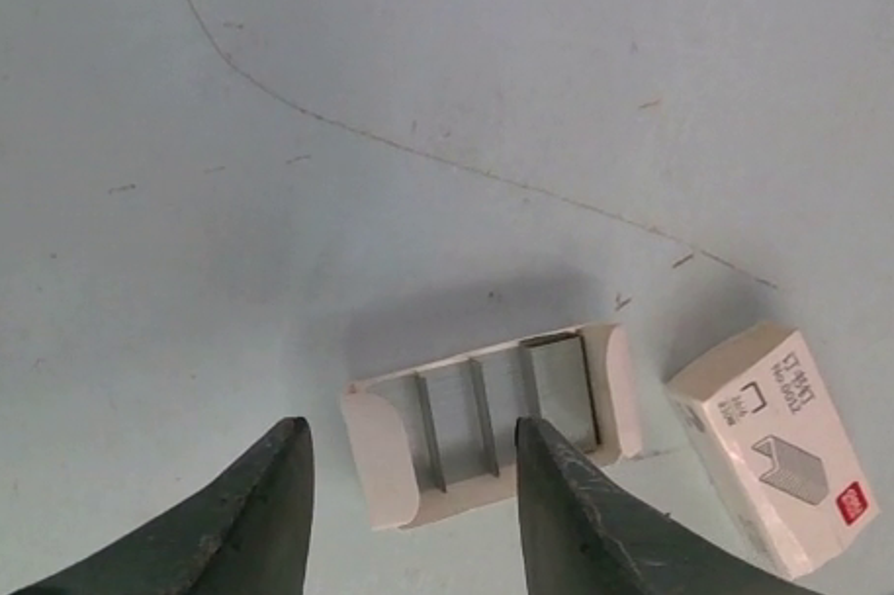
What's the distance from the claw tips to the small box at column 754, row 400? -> Roughly 3.4 inches.
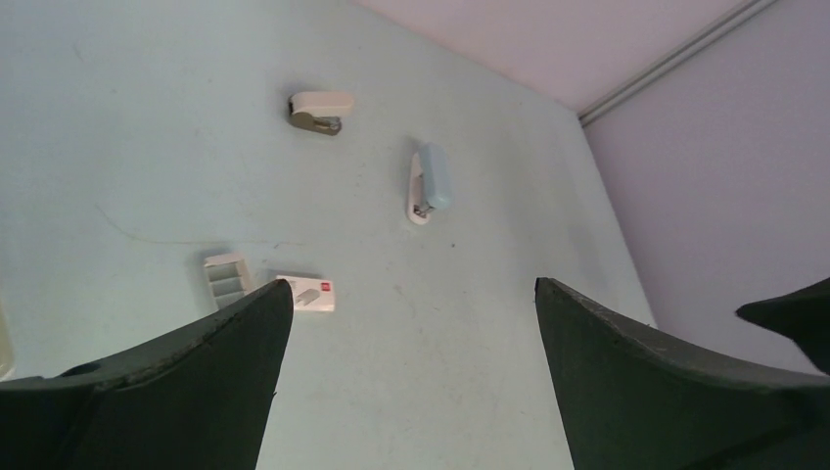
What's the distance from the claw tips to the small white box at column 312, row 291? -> Roughly 9.8 inches.
